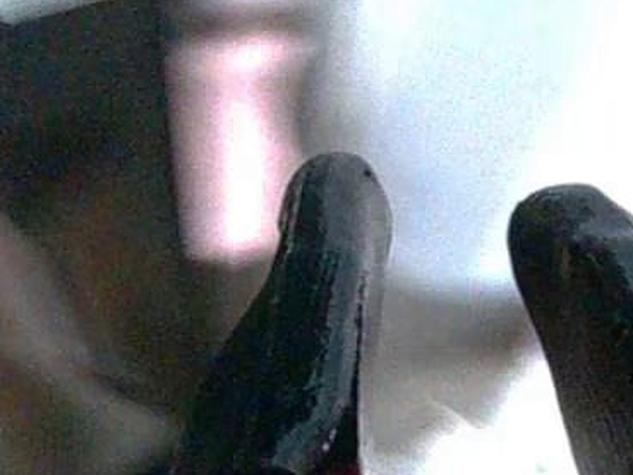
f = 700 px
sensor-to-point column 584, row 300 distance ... 0.073 metres.
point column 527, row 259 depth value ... 0.091 metres.
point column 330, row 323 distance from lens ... 0.066 metres.
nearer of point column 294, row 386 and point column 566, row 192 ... Point column 294, row 386.
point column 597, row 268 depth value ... 0.070 metres.
